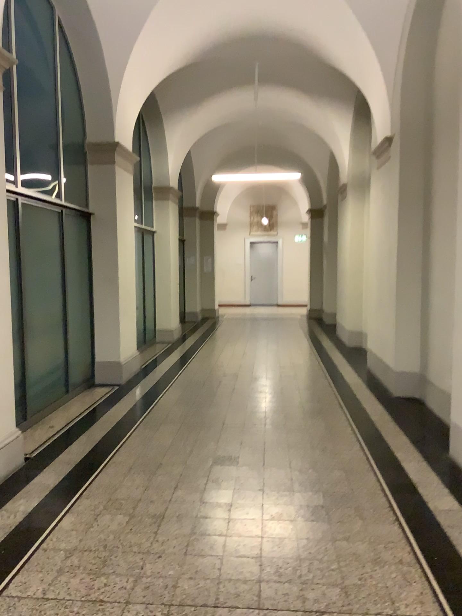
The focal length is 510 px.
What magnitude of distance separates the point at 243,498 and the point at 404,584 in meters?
1.15

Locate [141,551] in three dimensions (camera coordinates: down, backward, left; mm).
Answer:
(1330, -2725, 469)

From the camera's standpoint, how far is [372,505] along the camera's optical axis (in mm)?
3188

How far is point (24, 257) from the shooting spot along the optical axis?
15.4ft

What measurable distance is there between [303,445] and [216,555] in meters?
1.71

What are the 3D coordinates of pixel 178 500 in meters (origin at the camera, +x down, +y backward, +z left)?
(1.28, -3.29, 0.33)

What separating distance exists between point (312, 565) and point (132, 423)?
2653mm

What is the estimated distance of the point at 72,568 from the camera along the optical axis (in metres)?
2.58

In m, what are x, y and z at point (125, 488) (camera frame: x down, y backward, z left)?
(1.27, -3.46, 0.71)

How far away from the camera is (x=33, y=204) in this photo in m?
4.90

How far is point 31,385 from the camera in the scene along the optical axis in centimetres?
477

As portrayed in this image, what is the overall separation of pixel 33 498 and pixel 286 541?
1665 mm

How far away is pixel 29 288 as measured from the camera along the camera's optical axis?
187 inches

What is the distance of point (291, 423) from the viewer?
481cm

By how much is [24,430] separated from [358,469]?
8.71 ft

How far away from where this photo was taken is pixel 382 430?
176 inches

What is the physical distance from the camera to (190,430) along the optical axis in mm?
4652
